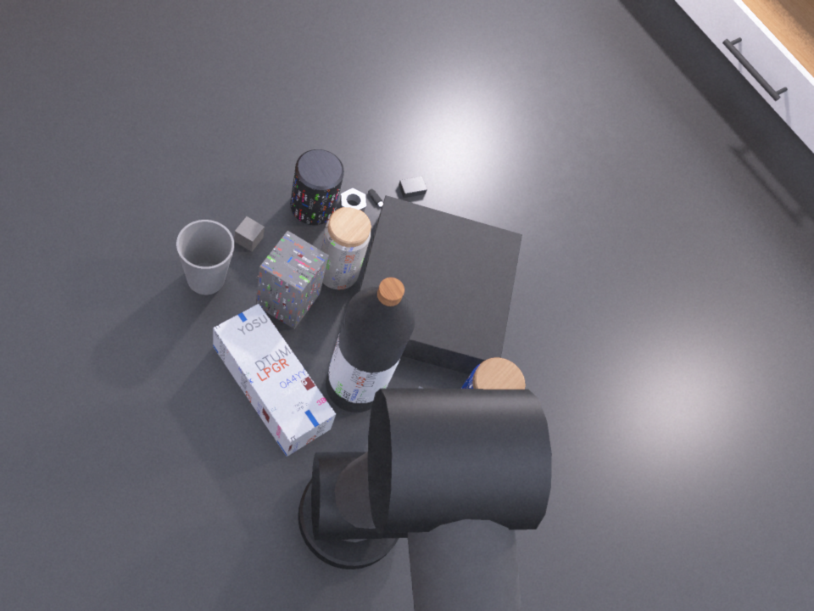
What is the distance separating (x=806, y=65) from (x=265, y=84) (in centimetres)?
98.3

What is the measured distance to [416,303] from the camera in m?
1.342

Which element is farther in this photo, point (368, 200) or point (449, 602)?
point (368, 200)

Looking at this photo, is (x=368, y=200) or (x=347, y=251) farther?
(x=368, y=200)

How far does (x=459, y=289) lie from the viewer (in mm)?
1366

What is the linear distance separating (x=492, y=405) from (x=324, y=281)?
0.743 m

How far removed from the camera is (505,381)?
1216 mm

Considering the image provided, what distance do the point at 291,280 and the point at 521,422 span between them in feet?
2.120

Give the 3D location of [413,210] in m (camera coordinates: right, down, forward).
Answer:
(0.010, -0.150, 1.415)

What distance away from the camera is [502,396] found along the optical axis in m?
0.686

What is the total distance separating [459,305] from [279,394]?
30.7 centimetres

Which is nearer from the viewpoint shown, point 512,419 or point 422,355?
point 512,419

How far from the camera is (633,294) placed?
1499 millimetres

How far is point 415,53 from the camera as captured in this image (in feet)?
5.384

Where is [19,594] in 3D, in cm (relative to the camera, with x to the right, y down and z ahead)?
(-48.4, 36.1, 112.4)

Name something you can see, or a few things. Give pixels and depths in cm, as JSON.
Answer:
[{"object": "can", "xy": [316, 187], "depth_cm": 134.4}]

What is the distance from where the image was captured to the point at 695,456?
1.388 meters

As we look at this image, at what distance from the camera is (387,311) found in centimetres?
107.7
